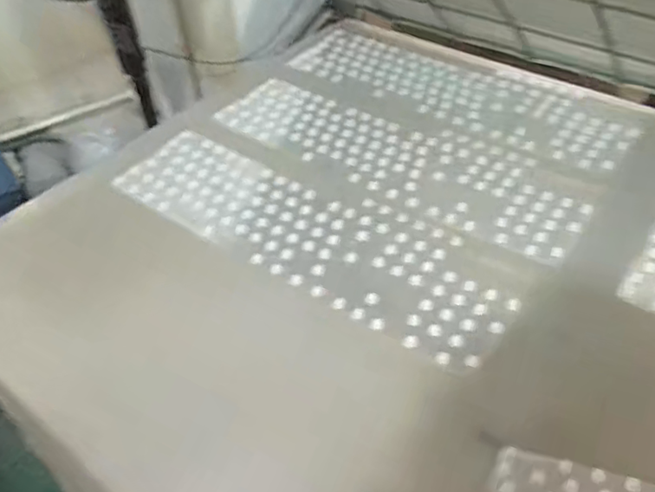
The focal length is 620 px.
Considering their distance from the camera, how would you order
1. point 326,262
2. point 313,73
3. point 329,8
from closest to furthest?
point 326,262 < point 313,73 < point 329,8

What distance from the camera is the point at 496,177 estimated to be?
0.600 metres

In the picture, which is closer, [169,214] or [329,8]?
[169,214]

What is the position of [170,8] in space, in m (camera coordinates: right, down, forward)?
(-0.400, -0.605, 1.574)

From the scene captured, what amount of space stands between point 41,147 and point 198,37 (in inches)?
22.54

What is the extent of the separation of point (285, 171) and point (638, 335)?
35.2 centimetres

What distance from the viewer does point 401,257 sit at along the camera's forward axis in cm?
53.5

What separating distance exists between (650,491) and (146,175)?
0.505 meters

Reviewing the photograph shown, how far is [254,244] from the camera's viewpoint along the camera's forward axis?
1.826 ft

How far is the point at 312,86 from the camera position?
74.4 centimetres

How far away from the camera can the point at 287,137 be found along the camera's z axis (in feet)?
2.176

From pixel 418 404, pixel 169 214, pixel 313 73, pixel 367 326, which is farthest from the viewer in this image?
pixel 313 73

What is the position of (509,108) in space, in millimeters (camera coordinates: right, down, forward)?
(200, -151, 680)

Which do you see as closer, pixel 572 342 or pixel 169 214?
pixel 572 342

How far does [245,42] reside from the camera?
143.5 cm

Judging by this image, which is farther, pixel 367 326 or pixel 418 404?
pixel 367 326

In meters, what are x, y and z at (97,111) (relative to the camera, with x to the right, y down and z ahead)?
(-0.647, -0.379, 1.741)

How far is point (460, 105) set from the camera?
69.0 centimetres

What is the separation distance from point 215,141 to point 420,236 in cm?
25.2

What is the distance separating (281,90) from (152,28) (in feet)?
3.271

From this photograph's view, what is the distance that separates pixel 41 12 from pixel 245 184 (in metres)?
1.063

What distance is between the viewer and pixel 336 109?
2.294 ft

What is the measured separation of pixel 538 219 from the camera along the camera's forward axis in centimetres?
55.2
